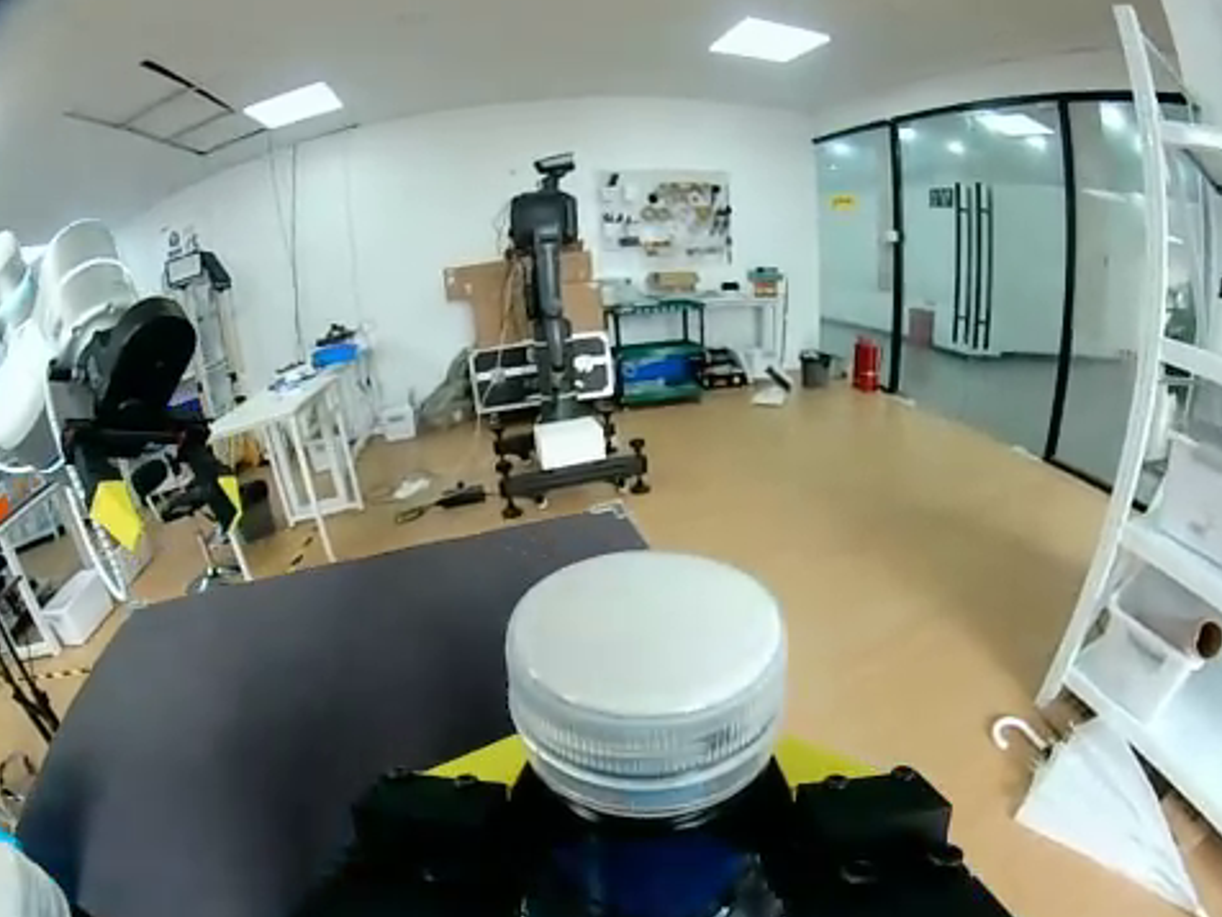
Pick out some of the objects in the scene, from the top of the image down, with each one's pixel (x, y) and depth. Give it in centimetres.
- cardboard box: [494, 288]; 343.1 cm
- red fire extinguisher: [866, 363]; 404.6 cm
- black trash can: [815, 366]; 417.1 cm
- white plastic bin: [396, 422]; 353.7 cm

